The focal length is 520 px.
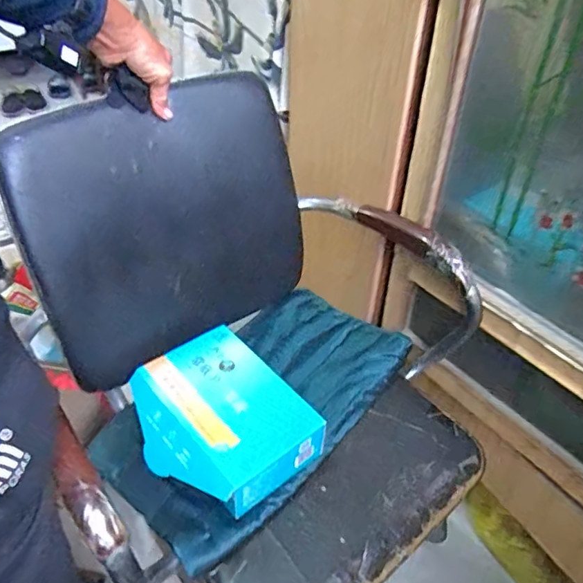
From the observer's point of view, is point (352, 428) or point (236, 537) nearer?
point (236, 537)

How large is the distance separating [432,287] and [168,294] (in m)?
0.422

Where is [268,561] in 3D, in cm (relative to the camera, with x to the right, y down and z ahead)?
(-2.9, 34.1, 65.4)

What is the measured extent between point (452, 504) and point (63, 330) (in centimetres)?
60.4

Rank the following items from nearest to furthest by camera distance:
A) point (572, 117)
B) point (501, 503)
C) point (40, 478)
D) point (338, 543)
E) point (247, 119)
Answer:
1. point (40, 478)
2. point (572, 117)
3. point (338, 543)
4. point (247, 119)
5. point (501, 503)

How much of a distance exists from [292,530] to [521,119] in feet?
2.035

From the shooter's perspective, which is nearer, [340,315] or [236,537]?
[236,537]

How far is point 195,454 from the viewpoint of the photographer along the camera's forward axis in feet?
2.219

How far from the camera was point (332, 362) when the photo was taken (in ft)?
2.897

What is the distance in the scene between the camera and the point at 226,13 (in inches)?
49.16

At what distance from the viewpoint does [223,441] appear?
0.677 m

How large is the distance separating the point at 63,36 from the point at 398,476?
0.692 metres

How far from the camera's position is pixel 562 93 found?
1.981 feet

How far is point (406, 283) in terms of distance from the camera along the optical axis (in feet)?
2.896

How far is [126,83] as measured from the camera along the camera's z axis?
2.187 ft

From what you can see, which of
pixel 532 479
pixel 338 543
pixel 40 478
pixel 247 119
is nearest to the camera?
pixel 40 478

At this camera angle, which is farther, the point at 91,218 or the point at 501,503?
the point at 501,503

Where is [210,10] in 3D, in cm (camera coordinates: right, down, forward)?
(-20.4, -71.2, 131.4)

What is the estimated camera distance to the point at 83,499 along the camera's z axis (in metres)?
0.478

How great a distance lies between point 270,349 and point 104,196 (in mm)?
381

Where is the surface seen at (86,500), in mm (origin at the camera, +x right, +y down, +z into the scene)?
(-187, 191, 478)

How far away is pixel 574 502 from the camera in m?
0.795

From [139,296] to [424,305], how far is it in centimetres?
46.4
